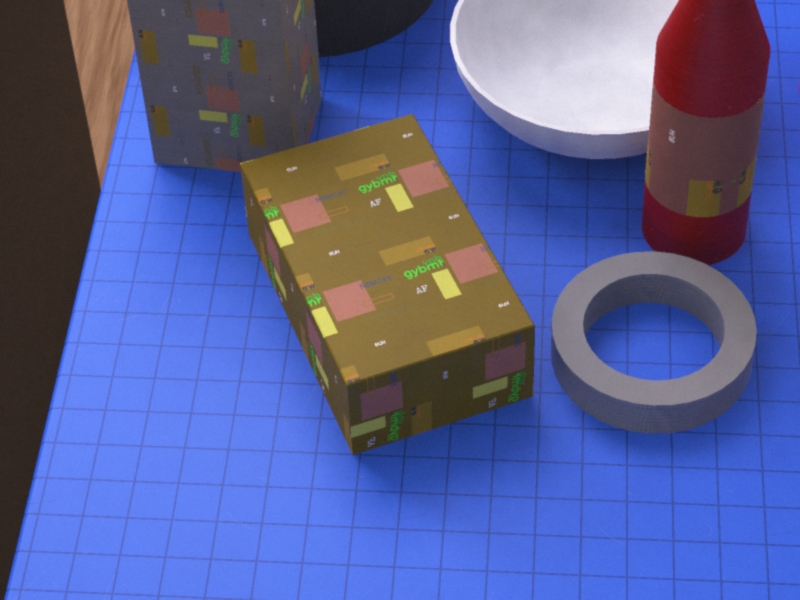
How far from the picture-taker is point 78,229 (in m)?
2.341

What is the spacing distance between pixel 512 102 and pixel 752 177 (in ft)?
0.579

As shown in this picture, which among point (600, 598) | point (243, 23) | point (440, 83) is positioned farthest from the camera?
point (440, 83)

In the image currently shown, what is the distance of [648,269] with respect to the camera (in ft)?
3.752

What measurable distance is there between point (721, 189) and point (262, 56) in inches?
10.47

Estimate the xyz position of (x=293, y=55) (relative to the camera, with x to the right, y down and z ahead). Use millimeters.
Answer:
(-61, -139, 1181)

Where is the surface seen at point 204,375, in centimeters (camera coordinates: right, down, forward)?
(-10.7, 4.1, 113.4)

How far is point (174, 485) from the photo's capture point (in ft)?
3.560

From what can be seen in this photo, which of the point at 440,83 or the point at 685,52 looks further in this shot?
the point at 440,83

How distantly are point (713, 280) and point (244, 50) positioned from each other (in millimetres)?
291

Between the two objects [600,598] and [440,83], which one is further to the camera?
[440,83]

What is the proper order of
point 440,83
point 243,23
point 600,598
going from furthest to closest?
point 440,83, point 243,23, point 600,598

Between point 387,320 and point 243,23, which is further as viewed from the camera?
point 243,23

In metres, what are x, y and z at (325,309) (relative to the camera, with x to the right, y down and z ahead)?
(-0.039, 0.005, 1.084)

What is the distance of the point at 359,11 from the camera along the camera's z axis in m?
1.283

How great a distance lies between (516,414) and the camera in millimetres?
1109

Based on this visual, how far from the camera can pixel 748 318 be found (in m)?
1.118

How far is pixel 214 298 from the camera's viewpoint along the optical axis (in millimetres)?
1172

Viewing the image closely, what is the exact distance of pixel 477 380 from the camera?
42.82 inches

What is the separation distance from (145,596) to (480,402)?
0.204 metres

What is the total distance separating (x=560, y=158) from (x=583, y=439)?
0.695 ft

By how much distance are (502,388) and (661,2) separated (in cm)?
31.6

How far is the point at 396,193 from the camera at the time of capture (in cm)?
113.9
